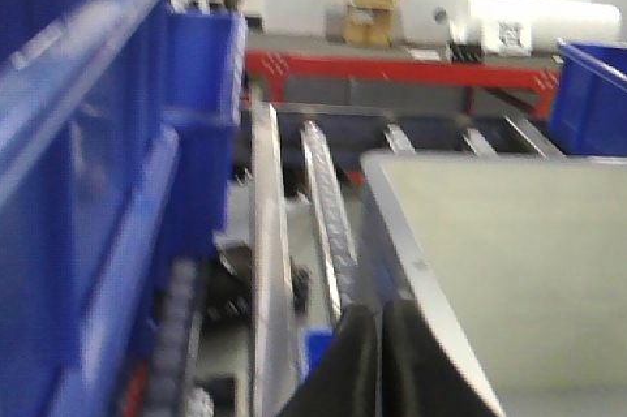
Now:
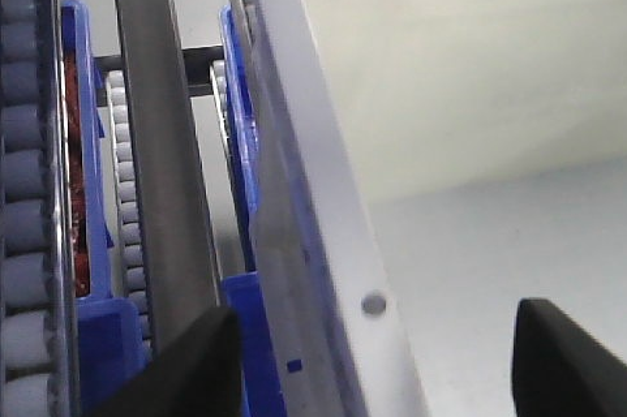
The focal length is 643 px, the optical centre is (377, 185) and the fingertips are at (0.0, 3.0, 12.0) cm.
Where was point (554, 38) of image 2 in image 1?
[541, 247]
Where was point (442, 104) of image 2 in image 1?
[474, 289]
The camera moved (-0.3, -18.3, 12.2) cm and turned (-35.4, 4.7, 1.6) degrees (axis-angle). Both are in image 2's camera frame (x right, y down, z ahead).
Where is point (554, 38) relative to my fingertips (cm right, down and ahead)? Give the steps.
In image 1: (541, 247)
Lens distortion: small
Corrected for the turn = (541, 247) rotated by (35.4, -4.7, -1.6) degrees = (500, -187)
Shift in y = -187 - 38 = -225 px
Pixels from centre = -187 - 185 = -372 px
Depth = (focal length * move down - pixels from centre * move ahead) / shift = (643 * (-18.3) - (-372) * 12.2) / (-225) = (-11766.9 - (-4538.4)) / (-225) = -7228.5 / (-225) = 32.1 cm
Right of the camera = (x - centre x) * depth / focal length = (554 - 377) * 32.1 / 643 = 8.8 cm
Down from the camera = (y - centre y) * depth / focal length = (38 - 185) * 32.1 / 643 = -7.3 cm
From the fingertips = (right, down, depth) - fingertips = (8.8, -7.3, 32.1) - (0.0, 3.0, 12.0) = (8.8, -10.3, 20.1) cm
Between the fingers? no
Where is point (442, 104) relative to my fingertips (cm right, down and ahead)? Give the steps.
In image 1: (474, 289)
Lens distortion: small
Corrected for the turn = (474, 289) rotated by (35.4, -4.7, -1.6) degrees = (423, -133)
Shift in y = -133 - 104 = -237 px
Pixels from centre = -133 - 185 = -318 px
Depth = (focal length * move down - pixels from centre * move ahead) / shift = (643 * (-18.3) - (-318) * 12.2) / (-237) = (-11766.9 - (-3879.6)) / (-237) = -7887.3 / (-237) = 33.3 cm
Right of the camera = (x - centre x) * depth / focal length = (442 - 377) * 33.3 / 643 = 3.4 cm
Down from the camera = (y - centre y) * depth / focal length = (104 - 185) * 33.3 / 643 = -4.2 cm
From the fingertips = (right, down, depth) - fingertips = (3.4, -4.2, 33.3) - (0.0, 3.0, 12.0) = (3.4, -7.2, 21.3) cm
Between the fingers? no
